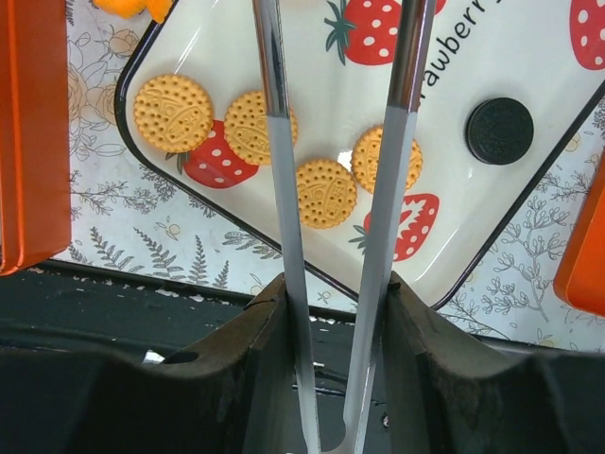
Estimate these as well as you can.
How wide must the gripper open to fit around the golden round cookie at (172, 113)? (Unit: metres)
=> About 0.050 m, judging by the image.
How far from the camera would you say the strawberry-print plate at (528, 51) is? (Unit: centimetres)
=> Depth: 28.2 cm.
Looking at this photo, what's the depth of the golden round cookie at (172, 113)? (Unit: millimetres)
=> Around 263 mm.
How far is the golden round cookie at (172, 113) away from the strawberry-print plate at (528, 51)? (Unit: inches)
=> Around 9.7 in.
